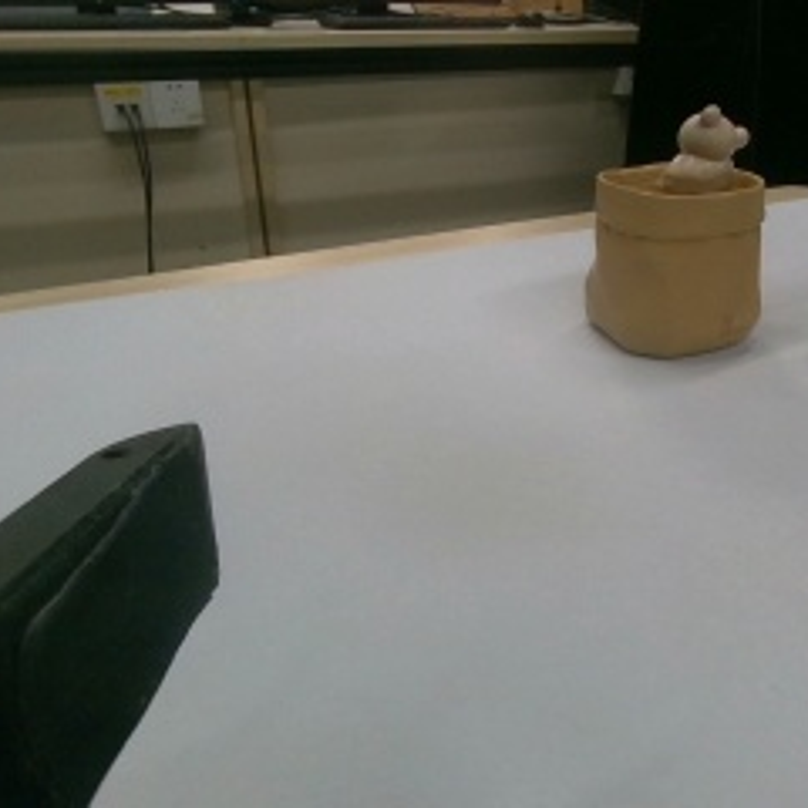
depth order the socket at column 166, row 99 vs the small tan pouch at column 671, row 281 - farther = socket
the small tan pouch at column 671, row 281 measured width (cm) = 7.4
